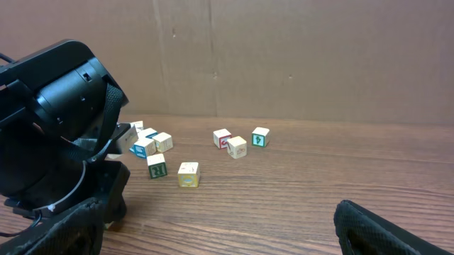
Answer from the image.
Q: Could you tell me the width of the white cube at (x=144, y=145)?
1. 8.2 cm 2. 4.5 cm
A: 2
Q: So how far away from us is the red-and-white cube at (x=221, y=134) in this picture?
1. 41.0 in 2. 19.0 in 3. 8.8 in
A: 2
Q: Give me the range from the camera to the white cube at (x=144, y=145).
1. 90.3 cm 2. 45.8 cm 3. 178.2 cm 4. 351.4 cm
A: 2
